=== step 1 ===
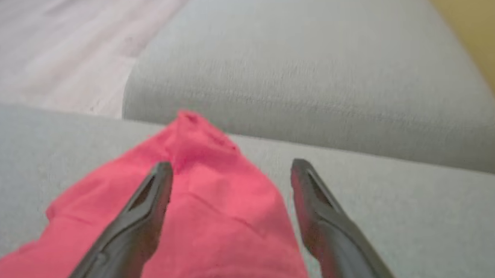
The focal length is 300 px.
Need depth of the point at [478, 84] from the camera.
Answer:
0.440 m
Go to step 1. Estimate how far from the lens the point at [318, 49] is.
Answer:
0.448 m
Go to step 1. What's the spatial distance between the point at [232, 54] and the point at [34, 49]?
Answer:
1.138 m
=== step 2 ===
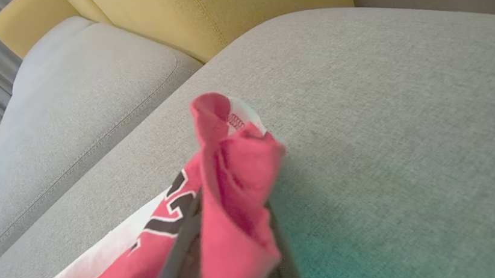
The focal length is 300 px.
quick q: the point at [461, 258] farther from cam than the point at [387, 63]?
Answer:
no
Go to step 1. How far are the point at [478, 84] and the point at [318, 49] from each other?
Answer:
0.233 m
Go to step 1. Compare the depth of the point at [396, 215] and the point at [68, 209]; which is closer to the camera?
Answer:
the point at [68, 209]
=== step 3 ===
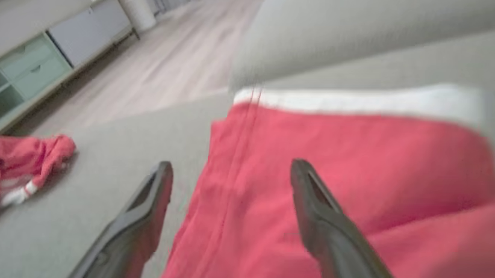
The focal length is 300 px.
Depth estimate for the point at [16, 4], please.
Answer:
2.160 m
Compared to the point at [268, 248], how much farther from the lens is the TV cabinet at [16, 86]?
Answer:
1.666 m
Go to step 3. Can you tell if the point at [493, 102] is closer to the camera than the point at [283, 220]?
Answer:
no
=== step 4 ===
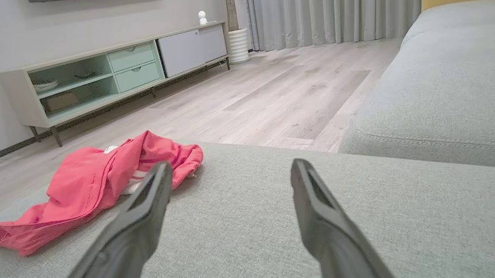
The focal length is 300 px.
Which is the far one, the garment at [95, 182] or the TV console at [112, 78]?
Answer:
the TV console
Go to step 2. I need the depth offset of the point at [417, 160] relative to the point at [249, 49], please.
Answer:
-0.194 m
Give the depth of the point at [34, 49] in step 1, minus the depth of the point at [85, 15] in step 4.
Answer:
-0.985 m
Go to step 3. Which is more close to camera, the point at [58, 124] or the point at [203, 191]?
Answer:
the point at [203, 191]
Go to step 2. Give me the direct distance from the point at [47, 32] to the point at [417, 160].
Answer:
2.713 m
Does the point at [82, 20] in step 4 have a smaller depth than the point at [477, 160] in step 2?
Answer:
no
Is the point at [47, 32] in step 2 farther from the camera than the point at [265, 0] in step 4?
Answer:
no
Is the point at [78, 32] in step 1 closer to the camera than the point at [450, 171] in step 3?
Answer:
no
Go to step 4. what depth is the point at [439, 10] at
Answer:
1.910 m
